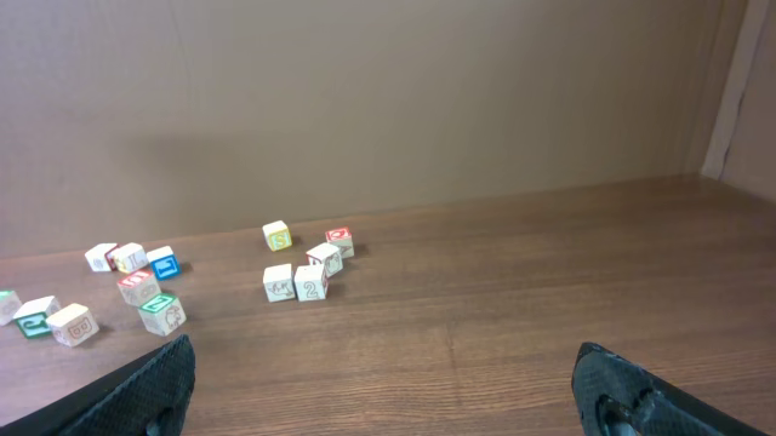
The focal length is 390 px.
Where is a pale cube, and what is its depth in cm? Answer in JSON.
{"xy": [311, 280], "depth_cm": 43.2}
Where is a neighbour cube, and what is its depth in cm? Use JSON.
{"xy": [70, 322], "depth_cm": 40.9}
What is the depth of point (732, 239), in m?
0.466
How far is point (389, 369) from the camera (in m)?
0.340
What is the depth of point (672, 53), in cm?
57.7
